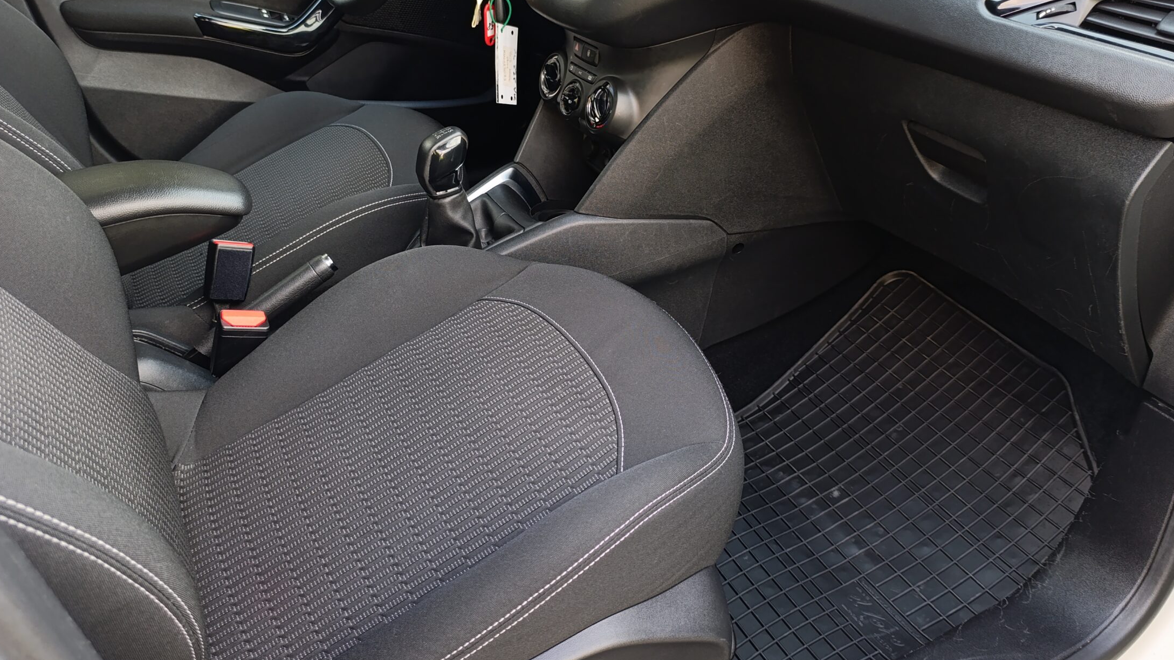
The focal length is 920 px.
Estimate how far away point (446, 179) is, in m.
1.092
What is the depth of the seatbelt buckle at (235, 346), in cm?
95.0
